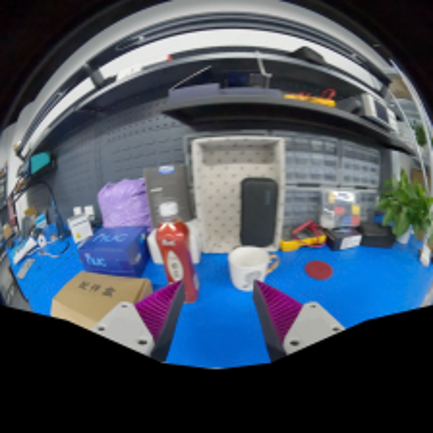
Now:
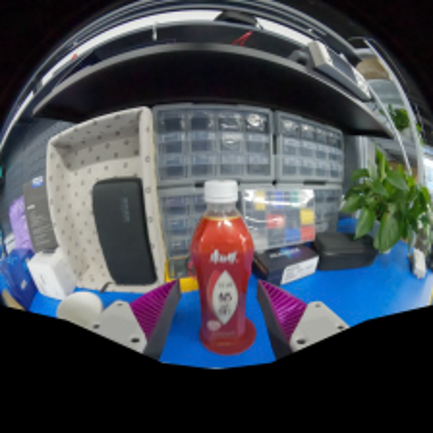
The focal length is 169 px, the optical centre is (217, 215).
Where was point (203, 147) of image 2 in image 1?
[302, 162]
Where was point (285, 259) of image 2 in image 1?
[342, 234]
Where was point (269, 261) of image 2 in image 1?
[335, 234]
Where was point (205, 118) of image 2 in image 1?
[303, 143]
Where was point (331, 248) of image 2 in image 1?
[369, 231]
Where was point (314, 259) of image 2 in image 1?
[358, 237]
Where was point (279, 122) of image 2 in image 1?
[342, 148]
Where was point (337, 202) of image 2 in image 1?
[373, 201]
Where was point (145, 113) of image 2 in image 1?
[282, 141]
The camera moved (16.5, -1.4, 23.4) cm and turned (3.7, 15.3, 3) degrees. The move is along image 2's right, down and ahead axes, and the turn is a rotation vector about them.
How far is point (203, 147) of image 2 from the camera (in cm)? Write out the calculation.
Same point in image 1: (302, 162)
Lens distortion: too large to triangulate
Depth by eye ≈ 34.1 cm
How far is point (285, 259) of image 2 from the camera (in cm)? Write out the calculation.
Same point in image 1: (342, 234)
Lens distortion: too large to triangulate
Depth by eye ≈ 32.4 cm
